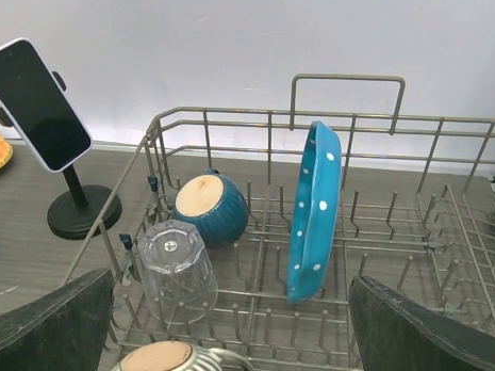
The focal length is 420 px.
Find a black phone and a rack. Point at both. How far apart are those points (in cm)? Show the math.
Black phone: pixel (12, 71), depth ≈ 46.7 cm
Rack: pixel (454, 256), depth ≈ 54.6 cm
Gap in the image plane ≈ 58.1 cm
Depth gap = 54.6 - 46.7 = 7.9 cm
Total distance = √(gap in the image plane² + depth gap²) = √(58.1² + 7.9²) = 58.6 cm
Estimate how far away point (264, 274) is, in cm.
54.6
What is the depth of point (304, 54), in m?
0.633
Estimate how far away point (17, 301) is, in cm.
53.3
